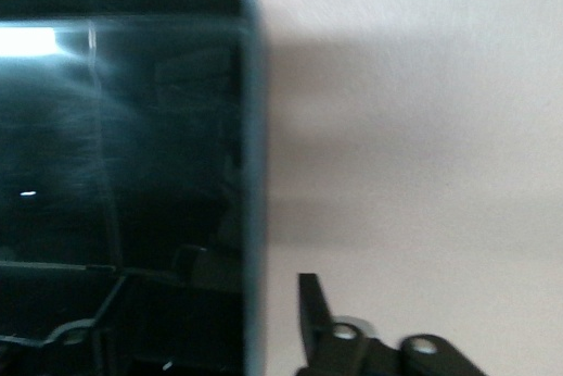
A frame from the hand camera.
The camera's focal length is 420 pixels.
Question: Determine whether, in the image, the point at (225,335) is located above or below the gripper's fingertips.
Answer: Below.

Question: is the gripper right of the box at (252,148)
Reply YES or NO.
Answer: NO.

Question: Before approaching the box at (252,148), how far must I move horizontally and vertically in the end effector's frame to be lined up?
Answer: 1.4 centimeters right / 4.8 centimeters up.

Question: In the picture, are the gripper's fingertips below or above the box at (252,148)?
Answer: Below.

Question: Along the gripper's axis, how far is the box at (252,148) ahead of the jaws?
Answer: About 6.8 centimeters.

